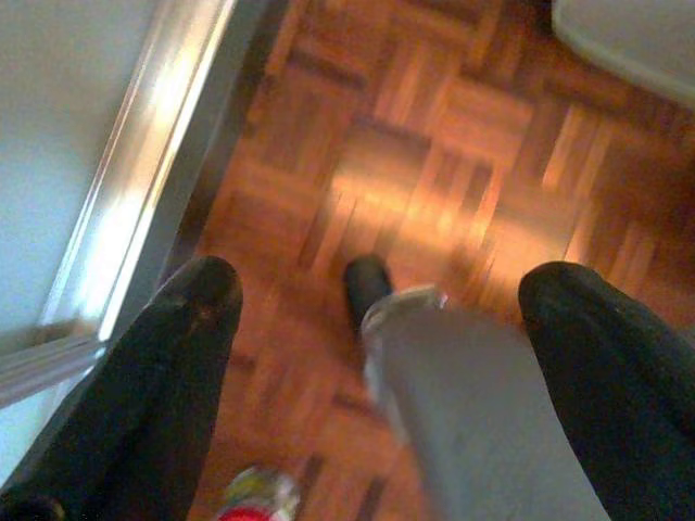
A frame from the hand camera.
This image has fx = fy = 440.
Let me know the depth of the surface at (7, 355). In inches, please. 17
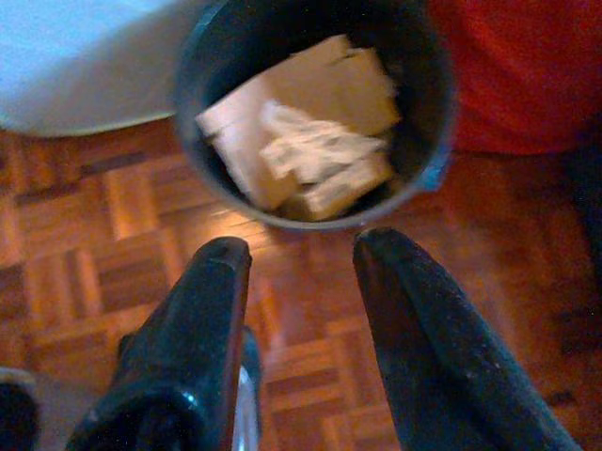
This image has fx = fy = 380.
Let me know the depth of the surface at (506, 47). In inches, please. 17
